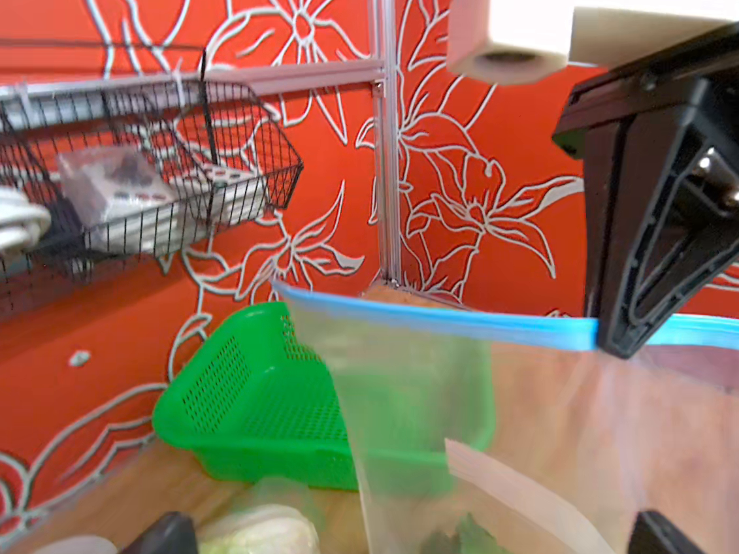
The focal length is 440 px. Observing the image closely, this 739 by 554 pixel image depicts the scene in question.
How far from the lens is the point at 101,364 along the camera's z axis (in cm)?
56.3

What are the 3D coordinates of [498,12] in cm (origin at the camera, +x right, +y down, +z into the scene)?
(3.5, -6.6, 11.5)

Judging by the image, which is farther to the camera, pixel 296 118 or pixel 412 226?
pixel 412 226

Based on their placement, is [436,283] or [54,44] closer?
[54,44]

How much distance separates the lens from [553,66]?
4.91 inches

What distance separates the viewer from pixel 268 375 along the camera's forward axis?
2.251ft

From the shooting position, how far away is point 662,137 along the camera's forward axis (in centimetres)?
14.1

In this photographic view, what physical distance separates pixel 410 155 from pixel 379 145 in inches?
2.58

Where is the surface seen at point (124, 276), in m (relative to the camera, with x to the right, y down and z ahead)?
(-0.289, 0.000, 0.563)

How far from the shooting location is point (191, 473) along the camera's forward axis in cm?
54.9

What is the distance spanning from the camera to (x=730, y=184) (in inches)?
5.78

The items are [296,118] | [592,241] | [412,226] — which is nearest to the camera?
[592,241]

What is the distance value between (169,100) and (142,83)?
0.04 metres

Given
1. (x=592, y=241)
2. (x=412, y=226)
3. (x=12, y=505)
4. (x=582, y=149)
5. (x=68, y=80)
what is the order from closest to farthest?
1. (x=592, y=241)
2. (x=582, y=149)
3. (x=68, y=80)
4. (x=12, y=505)
5. (x=412, y=226)

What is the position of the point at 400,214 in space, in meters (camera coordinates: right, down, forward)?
(0.073, -0.125, 0.940)

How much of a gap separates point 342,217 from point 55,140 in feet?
1.53

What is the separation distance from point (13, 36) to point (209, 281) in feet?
1.04

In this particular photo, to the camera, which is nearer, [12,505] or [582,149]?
[582,149]

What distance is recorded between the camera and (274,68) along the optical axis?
2.092 ft

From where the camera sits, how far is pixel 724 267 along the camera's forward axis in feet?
0.51

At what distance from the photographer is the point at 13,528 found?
1.722ft

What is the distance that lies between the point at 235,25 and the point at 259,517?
1.786 feet

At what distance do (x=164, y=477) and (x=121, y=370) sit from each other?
0.14 m
